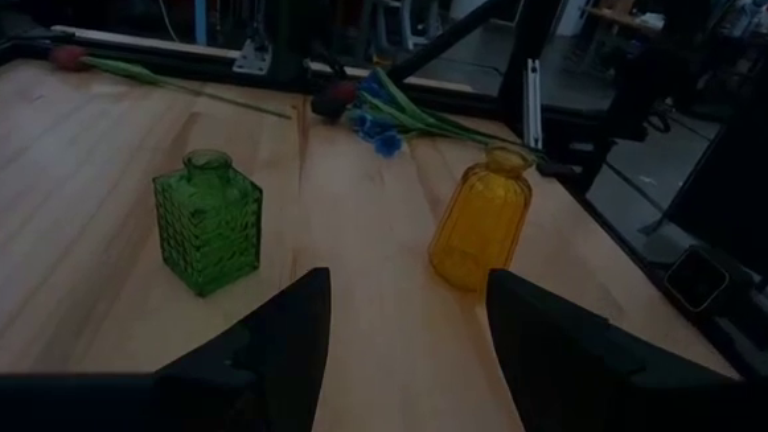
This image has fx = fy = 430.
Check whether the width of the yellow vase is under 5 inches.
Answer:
Yes
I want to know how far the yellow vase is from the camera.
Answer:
12.9 inches
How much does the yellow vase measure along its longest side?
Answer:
4.5 inches
